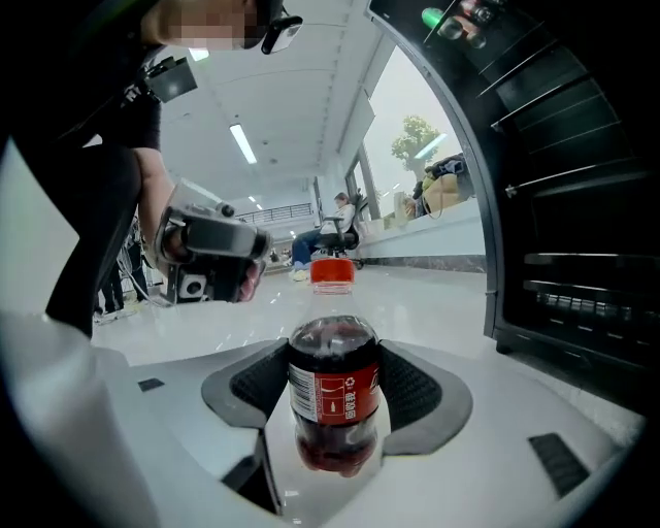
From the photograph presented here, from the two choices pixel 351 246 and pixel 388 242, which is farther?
pixel 351 246

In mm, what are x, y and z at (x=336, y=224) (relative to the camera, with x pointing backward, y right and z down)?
(-1729, 55, -439)

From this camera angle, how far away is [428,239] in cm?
97.3

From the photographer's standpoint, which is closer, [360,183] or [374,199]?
[374,199]

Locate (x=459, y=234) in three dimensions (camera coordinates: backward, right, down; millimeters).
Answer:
(-716, 710, -158)

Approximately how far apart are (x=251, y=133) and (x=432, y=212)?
11.479 feet

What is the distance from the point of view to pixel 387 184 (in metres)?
1.825

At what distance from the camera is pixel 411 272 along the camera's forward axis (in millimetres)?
1055

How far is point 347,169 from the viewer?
2838mm

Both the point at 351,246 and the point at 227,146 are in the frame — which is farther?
the point at 227,146

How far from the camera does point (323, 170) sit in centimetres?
403.6

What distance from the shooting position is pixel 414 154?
1.234m

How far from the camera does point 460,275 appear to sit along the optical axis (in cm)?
68.1

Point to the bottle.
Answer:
[332,397]

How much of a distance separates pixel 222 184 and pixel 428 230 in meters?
5.127

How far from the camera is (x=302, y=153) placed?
3.367 m

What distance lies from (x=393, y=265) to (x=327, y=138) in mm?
3067

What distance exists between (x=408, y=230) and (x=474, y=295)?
826 millimetres
